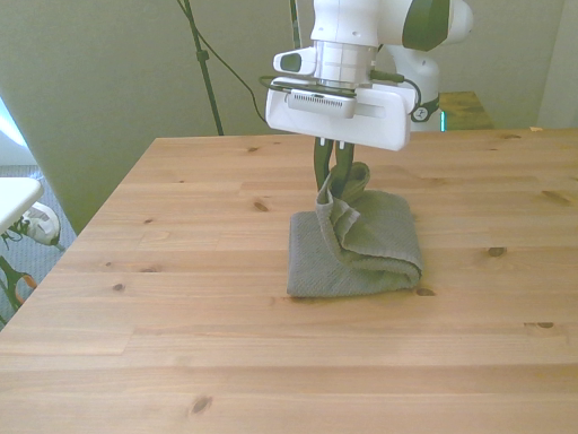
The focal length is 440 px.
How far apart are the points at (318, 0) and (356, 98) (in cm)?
12.7
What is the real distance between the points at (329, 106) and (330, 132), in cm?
3.5
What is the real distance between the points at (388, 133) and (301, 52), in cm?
15.1
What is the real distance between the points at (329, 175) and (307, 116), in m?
0.09
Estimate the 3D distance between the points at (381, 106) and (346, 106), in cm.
4.7
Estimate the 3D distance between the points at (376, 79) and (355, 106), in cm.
4.4
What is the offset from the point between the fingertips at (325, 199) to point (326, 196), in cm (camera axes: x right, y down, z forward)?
0.2, -0.6, -1.5
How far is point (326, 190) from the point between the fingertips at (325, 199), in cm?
2.2
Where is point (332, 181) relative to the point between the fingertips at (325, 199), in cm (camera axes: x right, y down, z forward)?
1.1, -2.7, -2.3
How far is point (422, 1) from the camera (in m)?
0.57
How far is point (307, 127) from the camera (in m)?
0.60
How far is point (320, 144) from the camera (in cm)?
60.3
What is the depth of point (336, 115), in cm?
57.8
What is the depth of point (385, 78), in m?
0.56
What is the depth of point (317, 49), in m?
0.54
